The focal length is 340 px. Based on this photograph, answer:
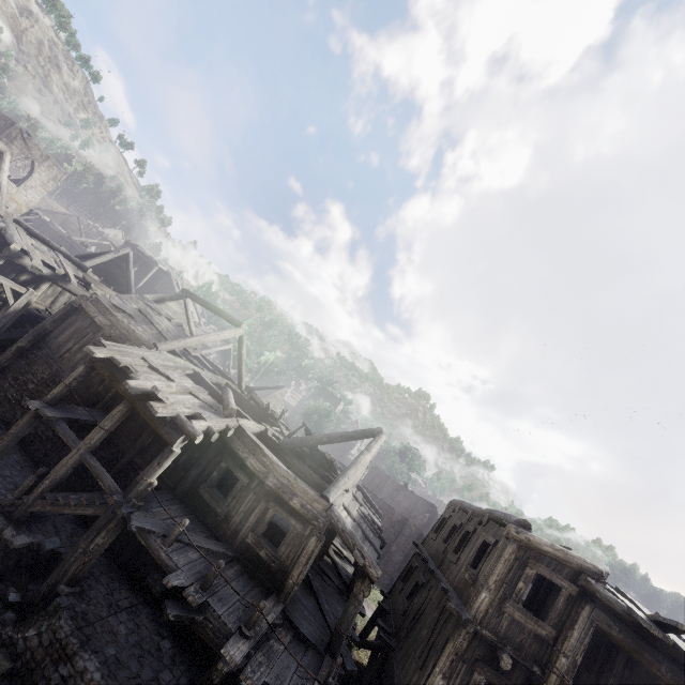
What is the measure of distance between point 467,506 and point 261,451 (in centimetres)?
939

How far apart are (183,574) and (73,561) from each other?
10.6 ft

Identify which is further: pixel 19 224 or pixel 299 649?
pixel 19 224

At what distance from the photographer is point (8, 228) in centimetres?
1770

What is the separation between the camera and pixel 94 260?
25078 millimetres

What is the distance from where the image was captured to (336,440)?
15.0m

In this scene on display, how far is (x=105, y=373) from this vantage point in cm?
1131

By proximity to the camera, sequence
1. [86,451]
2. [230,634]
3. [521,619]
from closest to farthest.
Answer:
[230,634]
[521,619]
[86,451]

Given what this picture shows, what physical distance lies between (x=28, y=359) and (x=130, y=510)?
9836 millimetres

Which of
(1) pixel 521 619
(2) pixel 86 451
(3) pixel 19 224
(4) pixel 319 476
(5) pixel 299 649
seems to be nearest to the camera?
(1) pixel 521 619

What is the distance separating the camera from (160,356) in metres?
13.5

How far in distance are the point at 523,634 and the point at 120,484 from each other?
13247mm

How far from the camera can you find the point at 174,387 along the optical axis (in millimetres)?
11562

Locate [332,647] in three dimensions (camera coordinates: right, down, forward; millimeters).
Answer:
(-293, 8786, 9883)

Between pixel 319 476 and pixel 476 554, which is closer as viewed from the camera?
pixel 476 554

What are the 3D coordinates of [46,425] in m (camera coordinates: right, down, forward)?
(-11.54, 3.24, 13.36)

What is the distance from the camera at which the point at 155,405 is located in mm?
9875

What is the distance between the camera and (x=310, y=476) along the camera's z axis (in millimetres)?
13930

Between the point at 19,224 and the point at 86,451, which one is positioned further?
the point at 19,224

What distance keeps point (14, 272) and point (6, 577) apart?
1701 cm

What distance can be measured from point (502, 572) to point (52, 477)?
13.2 meters

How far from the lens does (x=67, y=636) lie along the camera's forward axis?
8031mm

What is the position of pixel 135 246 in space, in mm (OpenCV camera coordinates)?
(-27060, -12516, 44750)
